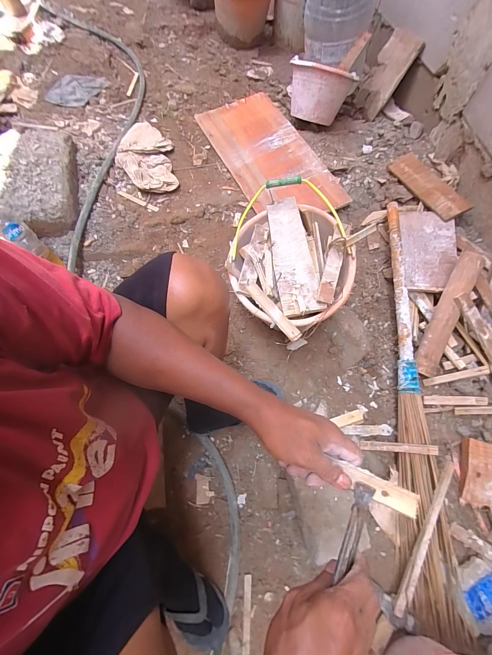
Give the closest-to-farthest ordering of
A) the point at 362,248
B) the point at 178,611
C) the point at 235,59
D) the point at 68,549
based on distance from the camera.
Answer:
the point at 68,549, the point at 178,611, the point at 362,248, the point at 235,59

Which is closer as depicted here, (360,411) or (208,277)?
(208,277)

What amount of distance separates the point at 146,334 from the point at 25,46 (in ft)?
6.483

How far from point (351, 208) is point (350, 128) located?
47.2 cm

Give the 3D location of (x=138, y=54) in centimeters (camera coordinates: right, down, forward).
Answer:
(-54.2, -137.2, 146.0)

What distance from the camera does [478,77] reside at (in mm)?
894

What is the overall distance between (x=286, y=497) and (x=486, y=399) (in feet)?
1.927

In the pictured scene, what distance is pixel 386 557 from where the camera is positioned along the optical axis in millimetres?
647

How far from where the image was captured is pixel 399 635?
1.941 ft

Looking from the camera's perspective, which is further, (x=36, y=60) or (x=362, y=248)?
(x=36, y=60)

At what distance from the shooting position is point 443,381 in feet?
2.630

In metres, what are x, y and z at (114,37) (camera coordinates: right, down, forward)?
(-0.665, -1.475, 1.474)

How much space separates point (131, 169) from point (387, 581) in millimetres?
1419

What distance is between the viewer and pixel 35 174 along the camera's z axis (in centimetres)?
93.9

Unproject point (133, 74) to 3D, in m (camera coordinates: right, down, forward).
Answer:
(-0.541, -1.215, 1.393)

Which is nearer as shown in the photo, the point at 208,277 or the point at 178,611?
the point at 208,277

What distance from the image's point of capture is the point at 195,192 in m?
1.071

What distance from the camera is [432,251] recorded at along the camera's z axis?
90.3 centimetres

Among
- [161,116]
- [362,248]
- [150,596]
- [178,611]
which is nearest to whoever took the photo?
[150,596]

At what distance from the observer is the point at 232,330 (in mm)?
876

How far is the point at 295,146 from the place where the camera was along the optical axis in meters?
1.122

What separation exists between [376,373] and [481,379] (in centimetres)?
27.5

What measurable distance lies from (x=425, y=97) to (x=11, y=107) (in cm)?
167.9
